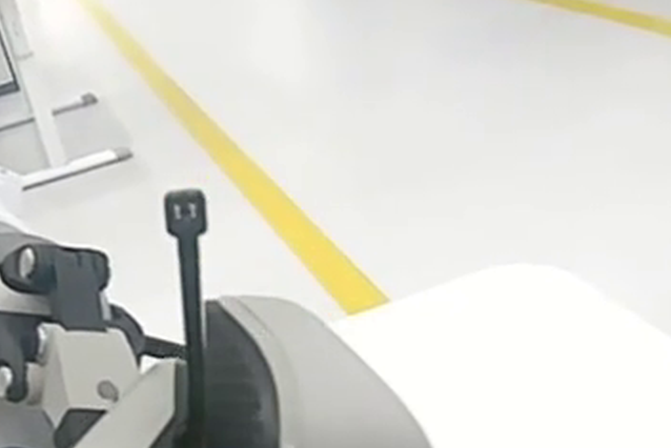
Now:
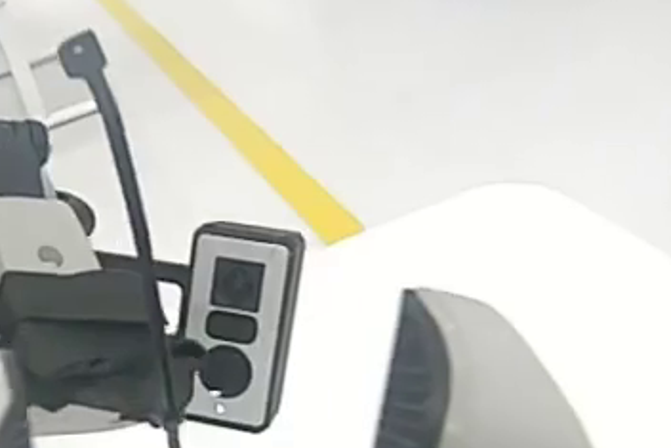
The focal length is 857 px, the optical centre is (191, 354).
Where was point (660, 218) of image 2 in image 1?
[668, 292]
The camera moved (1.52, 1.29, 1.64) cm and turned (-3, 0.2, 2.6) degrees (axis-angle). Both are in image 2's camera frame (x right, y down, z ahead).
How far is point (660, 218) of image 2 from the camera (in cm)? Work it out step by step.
Same point in image 1: (668, 292)
Lens distortion: small
Corrected for the turn = (668, 292) rotated by (3, -0.2, -2.6) degrees = (663, 225)
Disparity in y = 225 - 218 = 7 px, too small to triangulate
Estimated depth ≈ 167.8 cm
